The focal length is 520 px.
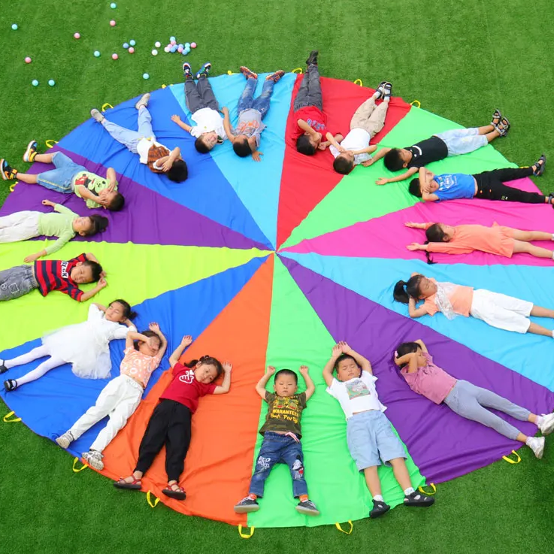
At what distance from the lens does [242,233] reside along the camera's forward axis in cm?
542

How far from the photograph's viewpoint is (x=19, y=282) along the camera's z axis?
16.3 feet

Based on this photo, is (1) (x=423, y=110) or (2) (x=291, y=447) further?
(1) (x=423, y=110)

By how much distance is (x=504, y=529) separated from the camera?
158 inches

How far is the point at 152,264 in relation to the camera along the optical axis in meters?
5.24

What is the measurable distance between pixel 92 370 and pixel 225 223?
6.53 ft

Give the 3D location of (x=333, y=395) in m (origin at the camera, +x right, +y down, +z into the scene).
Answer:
(0.49, 1.03, 4.50)

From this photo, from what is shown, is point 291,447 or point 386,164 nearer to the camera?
point 291,447

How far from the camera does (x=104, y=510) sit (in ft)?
13.4

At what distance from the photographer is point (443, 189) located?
5447 millimetres

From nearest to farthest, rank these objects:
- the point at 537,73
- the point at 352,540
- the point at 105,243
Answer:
the point at 352,540, the point at 105,243, the point at 537,73

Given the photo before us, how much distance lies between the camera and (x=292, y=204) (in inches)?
219

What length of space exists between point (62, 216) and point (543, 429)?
4917mm

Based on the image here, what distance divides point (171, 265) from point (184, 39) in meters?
3.30

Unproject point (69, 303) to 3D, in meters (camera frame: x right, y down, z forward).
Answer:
(-2.02, 0.25, 4.99)

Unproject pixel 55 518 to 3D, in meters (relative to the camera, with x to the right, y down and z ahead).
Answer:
(-1.75, 1.90, 4.07)

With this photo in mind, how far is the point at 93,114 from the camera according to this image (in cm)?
597

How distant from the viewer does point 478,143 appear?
581 centimetres

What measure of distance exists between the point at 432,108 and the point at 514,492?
4.24 m

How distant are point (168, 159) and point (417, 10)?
13.0 feet

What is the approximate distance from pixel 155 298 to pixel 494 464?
334 cm

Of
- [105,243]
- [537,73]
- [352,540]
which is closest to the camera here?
[352,540]
